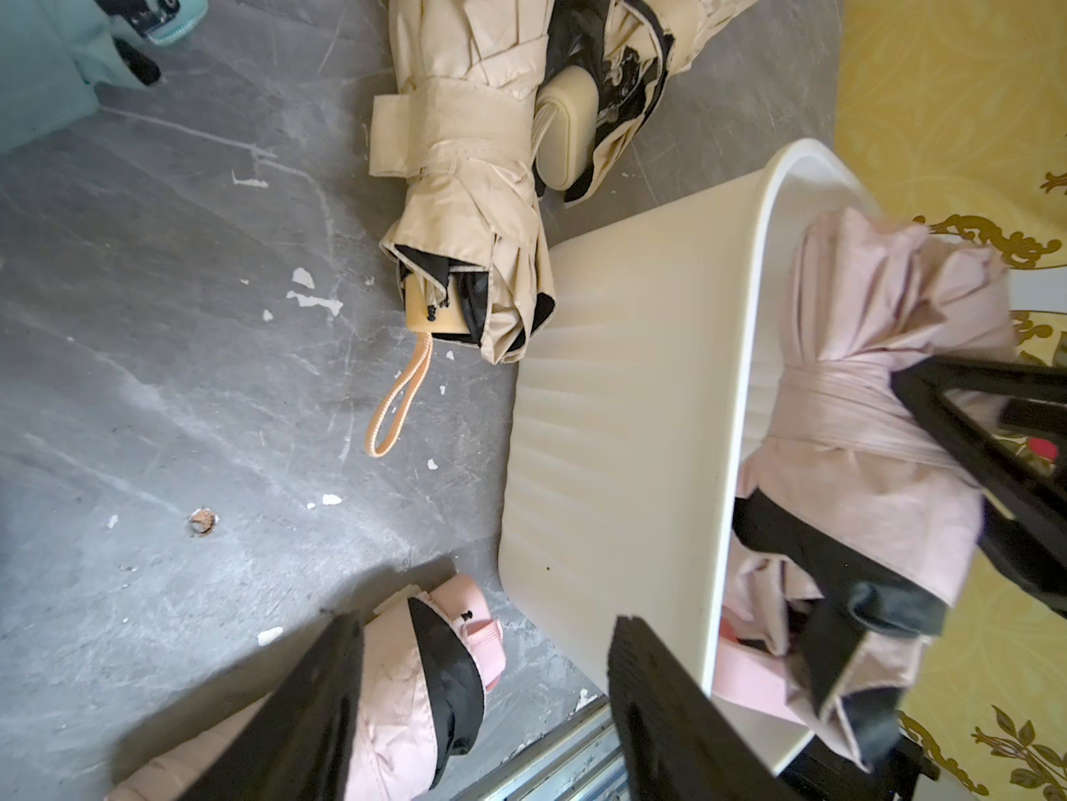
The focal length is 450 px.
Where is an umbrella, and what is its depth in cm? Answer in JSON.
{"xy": [857, 526], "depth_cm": 15.7}
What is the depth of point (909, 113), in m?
0.512
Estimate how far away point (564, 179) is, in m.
0.250
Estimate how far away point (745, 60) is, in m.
0.394
